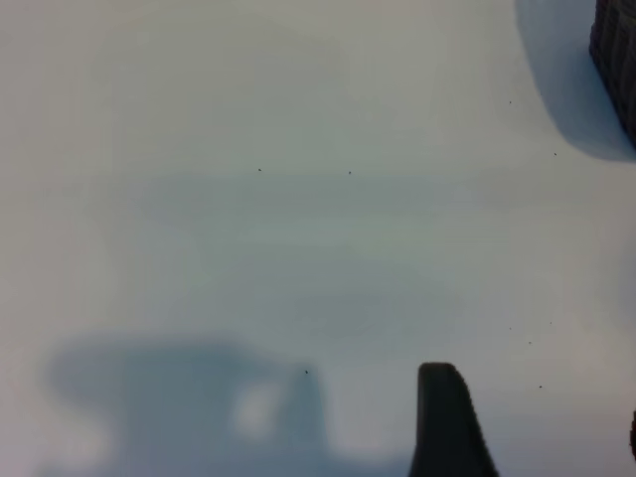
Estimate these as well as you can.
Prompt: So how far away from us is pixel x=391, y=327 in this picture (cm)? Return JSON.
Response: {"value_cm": 27.5}

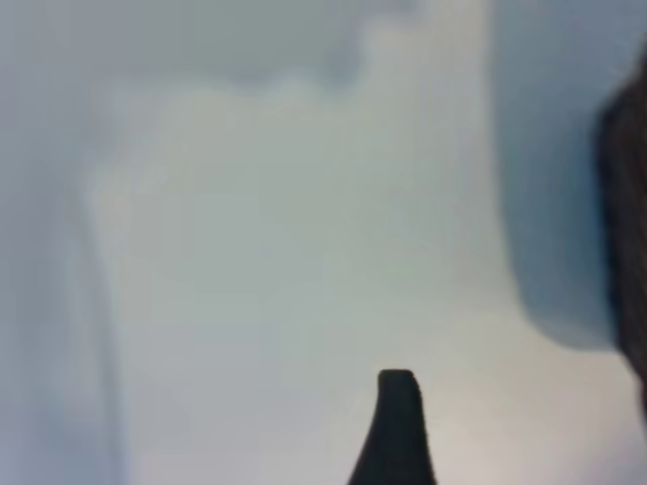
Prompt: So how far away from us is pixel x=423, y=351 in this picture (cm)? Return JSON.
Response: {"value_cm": 26.2}

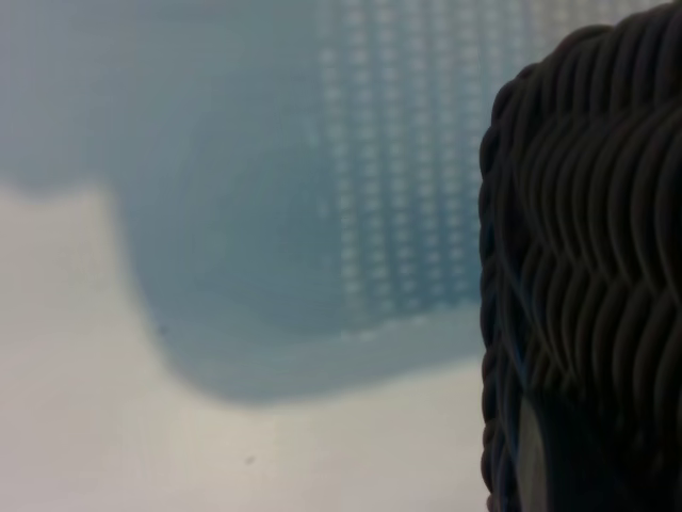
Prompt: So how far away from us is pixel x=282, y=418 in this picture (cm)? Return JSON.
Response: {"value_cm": 18.0}

